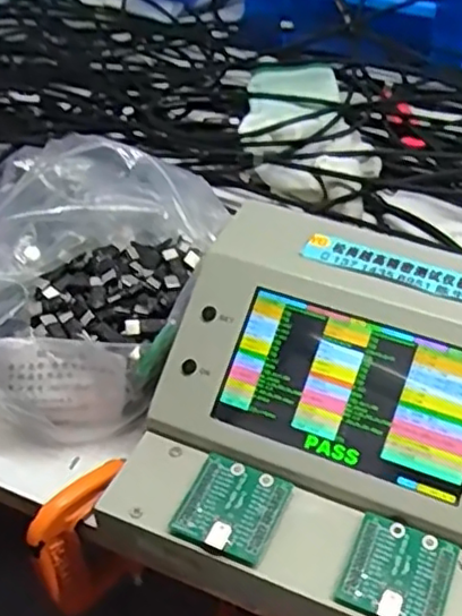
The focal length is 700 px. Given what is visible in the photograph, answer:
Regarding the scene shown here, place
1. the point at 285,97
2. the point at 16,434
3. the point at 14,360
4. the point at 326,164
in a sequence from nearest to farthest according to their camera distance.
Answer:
1. the point at 14,360
2. the point at 16,434
3. the point at 326,164
4. the point at 285,97

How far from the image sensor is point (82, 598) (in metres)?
0.345

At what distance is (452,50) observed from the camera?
62.0 cm

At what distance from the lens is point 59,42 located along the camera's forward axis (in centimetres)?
68.5

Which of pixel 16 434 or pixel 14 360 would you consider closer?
pixel 14 360

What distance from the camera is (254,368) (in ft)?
1.031

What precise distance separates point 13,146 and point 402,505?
30.8cm

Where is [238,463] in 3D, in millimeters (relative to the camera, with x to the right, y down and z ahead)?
(3, 68, 301)

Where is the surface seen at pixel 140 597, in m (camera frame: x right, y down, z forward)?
(-0.147, 0.473, 1.119)

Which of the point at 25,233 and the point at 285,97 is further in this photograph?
the point at 285,97

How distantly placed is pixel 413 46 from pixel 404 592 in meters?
0.497

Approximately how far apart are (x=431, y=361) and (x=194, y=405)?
10.6 centimetres

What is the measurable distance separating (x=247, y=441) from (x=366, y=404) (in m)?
0.054

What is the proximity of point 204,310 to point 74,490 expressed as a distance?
0.099m

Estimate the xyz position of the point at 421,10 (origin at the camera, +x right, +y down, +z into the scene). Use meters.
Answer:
(0.157, -0.242, 0.594)

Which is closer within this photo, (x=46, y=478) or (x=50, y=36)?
(x=46, y=478)

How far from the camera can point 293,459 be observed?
29.7 cm

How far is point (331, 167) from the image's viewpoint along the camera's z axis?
0.482 m

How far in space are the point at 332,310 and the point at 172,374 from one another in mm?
78

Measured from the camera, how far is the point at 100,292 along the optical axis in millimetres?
368

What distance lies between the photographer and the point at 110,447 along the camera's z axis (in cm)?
34.3

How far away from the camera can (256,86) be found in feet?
1.839

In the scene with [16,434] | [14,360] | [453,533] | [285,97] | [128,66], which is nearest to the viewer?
[453,533]
